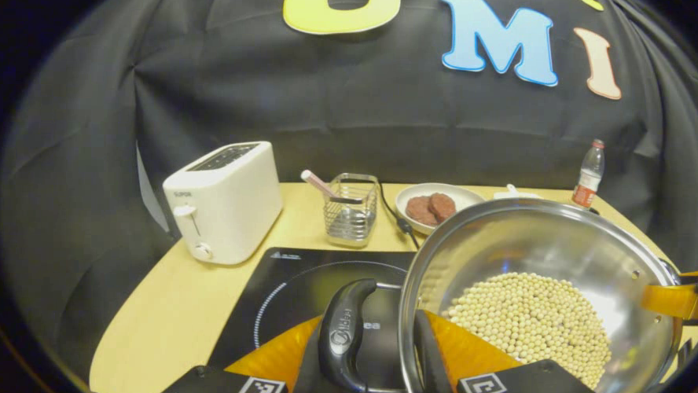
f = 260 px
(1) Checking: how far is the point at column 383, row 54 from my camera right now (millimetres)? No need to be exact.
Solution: ~533mm.
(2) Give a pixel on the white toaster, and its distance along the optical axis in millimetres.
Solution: column 225, row 200, 343mm
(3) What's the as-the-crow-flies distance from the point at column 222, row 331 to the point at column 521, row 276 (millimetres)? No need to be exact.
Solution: ~334mm.
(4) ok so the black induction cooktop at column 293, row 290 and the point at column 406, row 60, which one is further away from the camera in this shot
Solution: The point at column 406, row 60.
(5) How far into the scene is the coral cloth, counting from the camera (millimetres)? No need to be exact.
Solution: I can't see the coral cloth here.
